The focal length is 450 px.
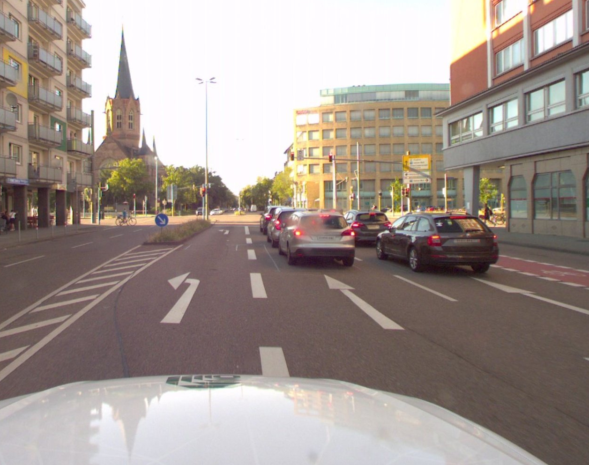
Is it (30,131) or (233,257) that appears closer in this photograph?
(233,257)

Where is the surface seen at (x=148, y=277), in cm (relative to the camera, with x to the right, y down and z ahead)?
(-330, 100, 972)

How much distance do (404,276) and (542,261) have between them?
6.26m

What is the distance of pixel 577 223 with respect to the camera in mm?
23472

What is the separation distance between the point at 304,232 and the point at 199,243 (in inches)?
328

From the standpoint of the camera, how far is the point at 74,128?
123 feet

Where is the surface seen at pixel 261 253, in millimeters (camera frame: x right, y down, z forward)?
(-1301, 699, 15977)

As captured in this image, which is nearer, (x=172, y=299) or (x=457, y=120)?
(x=172, y=299)

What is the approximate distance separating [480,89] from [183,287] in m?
27.5

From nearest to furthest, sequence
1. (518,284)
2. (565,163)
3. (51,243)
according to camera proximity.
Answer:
(518,284) → (51,243) → (565,163)

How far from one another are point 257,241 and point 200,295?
43.2 feet

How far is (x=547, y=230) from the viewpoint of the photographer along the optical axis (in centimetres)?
2544

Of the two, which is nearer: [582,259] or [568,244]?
[582,259]

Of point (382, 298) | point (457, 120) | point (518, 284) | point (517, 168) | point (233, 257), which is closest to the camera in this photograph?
point (382, 298)

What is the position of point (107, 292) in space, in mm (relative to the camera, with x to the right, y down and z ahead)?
(-3465, 1111, 7863)

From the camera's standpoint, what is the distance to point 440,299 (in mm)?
8682

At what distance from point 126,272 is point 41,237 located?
16.6 meters

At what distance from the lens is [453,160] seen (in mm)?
33687

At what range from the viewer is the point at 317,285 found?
31.5 feet

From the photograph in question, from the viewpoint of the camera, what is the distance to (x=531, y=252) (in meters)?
18.6

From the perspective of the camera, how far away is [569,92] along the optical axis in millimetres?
22857

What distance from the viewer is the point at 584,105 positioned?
888 inches

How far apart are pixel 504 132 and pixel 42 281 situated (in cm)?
2570
